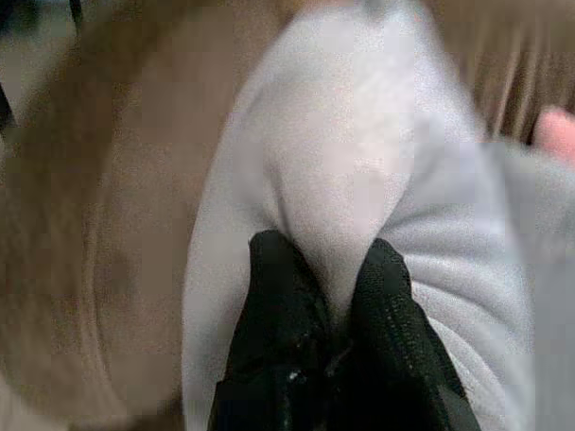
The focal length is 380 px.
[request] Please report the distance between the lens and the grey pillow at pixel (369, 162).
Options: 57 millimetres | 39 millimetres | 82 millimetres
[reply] 82 millimetres
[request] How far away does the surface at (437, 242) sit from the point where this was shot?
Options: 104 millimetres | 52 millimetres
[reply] 104 millimetres
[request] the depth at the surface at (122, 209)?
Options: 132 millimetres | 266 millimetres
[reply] 266 millimetres
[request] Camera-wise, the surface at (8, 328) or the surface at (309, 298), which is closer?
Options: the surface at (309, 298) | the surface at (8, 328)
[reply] the surface at (309, 298)
